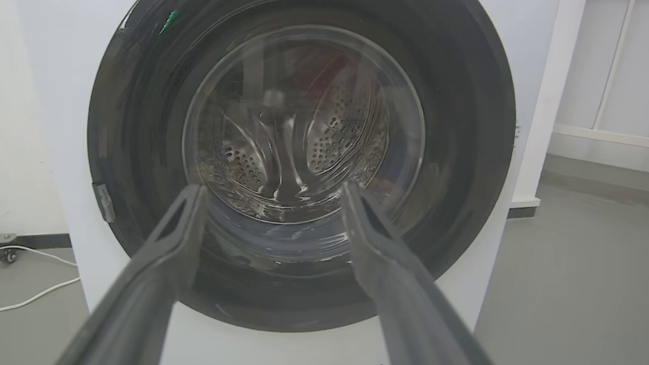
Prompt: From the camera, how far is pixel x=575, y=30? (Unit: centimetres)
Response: 110.6 centimeters.

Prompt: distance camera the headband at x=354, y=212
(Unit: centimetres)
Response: I don't see the headband anywhere in the frame.

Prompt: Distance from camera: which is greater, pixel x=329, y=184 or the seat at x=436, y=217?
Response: This photo doesn't show any seat.

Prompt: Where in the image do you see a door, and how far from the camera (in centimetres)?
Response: x=465, y=104, 41.9 centimeters

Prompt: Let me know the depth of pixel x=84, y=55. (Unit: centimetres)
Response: 32.9 centimeters.

